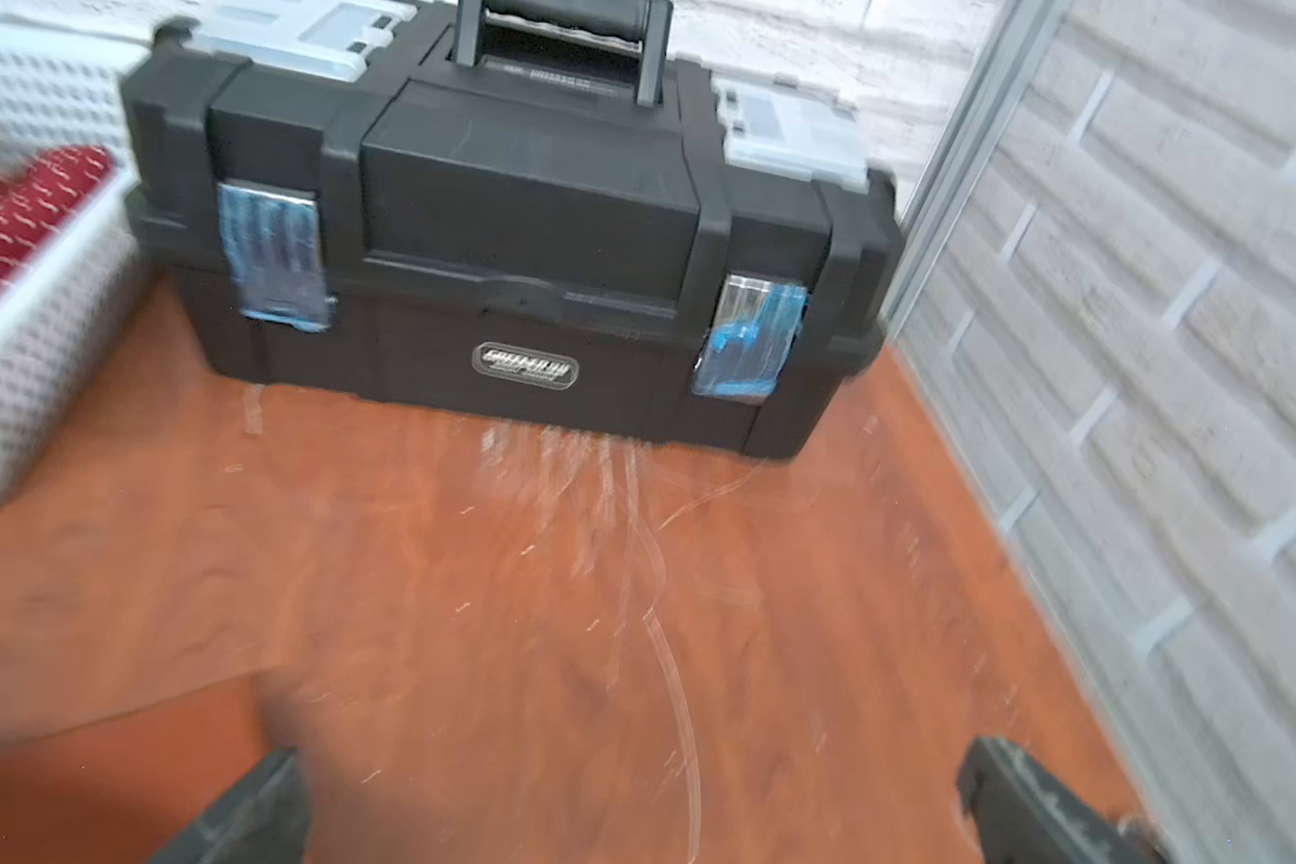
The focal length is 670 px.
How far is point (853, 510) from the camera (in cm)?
47.0
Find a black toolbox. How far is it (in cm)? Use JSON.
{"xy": [509, 235], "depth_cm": 33.9}
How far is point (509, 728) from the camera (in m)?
0.32
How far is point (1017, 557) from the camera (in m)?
0.47
